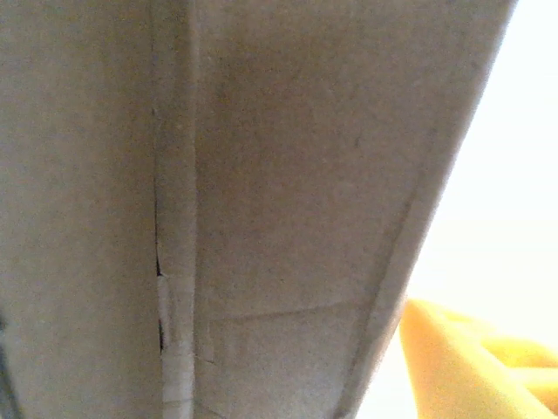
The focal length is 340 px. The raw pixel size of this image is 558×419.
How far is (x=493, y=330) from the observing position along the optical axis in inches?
2.84

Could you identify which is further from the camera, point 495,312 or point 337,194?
point 495,312

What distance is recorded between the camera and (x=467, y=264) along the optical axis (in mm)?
191

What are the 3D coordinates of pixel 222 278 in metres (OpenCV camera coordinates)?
(-0.011, 0.015, 0.071)

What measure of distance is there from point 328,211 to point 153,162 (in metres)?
0.033

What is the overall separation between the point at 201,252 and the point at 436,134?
1.90 inches

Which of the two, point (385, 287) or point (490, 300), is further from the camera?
point (490, 300)

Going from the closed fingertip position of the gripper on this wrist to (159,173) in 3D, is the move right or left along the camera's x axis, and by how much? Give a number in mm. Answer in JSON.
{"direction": "left", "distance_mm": 22}

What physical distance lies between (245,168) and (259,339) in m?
0.038

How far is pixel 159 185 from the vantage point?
0.204ft

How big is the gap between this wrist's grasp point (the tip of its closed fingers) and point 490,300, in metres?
0.152

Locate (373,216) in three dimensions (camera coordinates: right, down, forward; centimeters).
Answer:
(1.8, 0.1, 6.3)

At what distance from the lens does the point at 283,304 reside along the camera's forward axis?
0.072 metres

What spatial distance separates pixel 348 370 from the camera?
77 millimetres

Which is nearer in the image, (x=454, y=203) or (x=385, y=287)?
(x=385, y=287)

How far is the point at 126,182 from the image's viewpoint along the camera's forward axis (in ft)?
0.190

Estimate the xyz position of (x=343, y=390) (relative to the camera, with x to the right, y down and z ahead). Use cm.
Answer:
(1.5, 4.3, 7.9)

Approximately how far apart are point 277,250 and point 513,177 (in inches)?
6.15

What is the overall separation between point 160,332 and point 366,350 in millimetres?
45

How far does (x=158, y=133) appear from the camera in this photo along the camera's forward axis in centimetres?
5.9

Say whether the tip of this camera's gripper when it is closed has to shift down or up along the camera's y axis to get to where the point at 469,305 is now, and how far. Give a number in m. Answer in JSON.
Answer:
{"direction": "down", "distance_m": 0.027}

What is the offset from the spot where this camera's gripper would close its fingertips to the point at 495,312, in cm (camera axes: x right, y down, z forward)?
(12.1, 2.9, 9.4)

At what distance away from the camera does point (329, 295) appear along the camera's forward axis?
0.070 meters

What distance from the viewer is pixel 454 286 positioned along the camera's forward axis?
7.82 inches

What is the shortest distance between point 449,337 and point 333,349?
0.024 meters
